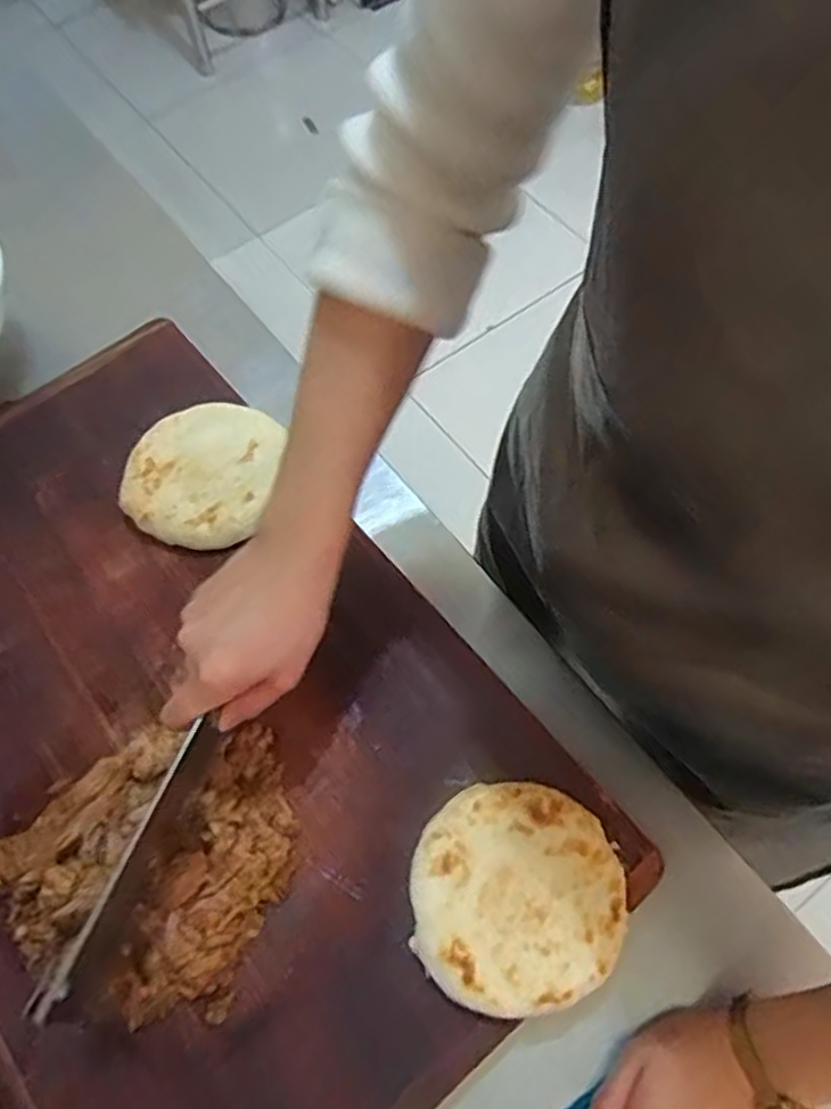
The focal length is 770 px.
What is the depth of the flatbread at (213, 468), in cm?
59.7
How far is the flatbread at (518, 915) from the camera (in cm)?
45.5
